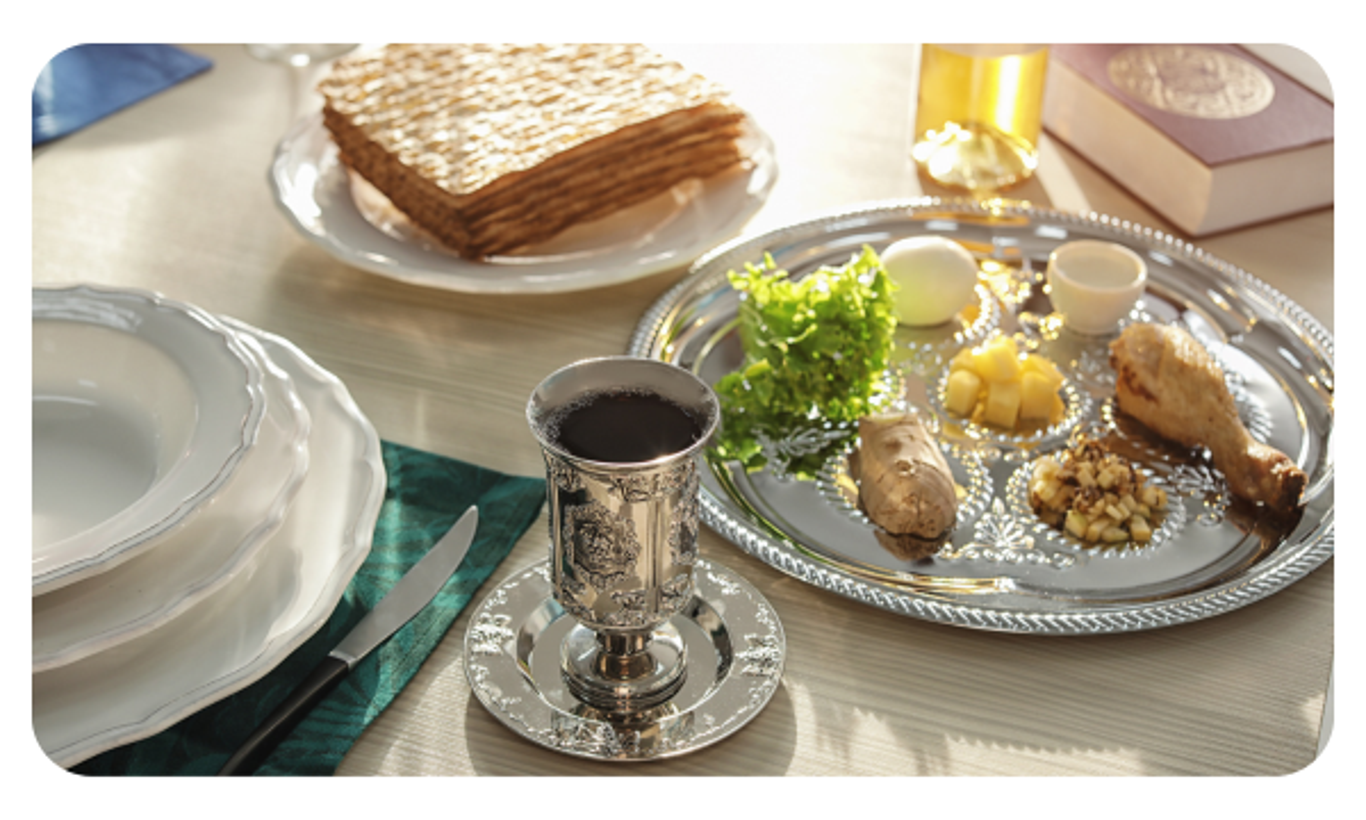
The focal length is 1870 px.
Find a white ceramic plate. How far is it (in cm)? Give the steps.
Location: (527, 269)
Edges: (290, 219), (741, 228)
Span in pixels = √((741 - 290)² + (228 - 219)²) = 451 px
Physical span ≈ 23.0 cm
Distance from the camera = focal length × physical span / span in pixels = 1870 × 23.0 / 451 = 95.4 cm
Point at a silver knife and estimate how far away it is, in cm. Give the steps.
Location: (360, 643)
Edges: (221, 775), (476, 509)
Span in pixels = √((476 - 221)² + (775 - 509)²) = 368 px
Physical span ≈ 13.9 cm
Distance from the camera = focal length × physical span / span in pixels = 1870 × 13.9 / 368 = 70.6 cm
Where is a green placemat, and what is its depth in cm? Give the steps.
Location: (388, 666)
Edges: (73, 771), (542, 479)
Span in pixels = √((542 - 73)² + (771 - 479)²) = 552 px
Physical span ≈ 21.3 cm
Distance from the camera = focal length × physical span / span in pixels = 1870 × 21.3 / 552 = 72.2 cm
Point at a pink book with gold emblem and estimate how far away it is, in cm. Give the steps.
Location: (1194, 130)
Edges: (1048, 85), (1330, 171)
Span in pixels = √((1330 - 1048)² + (171 - 85)²) = 295 px
Physical span ≈ 15.8 cm
Distance from the camera = focal length × physical span / span in pixels = 1870 × 15.8 / 295 = 100.2 cm
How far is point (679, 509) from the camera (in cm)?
66.1
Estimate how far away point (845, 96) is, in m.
1.160
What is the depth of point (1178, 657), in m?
0.717
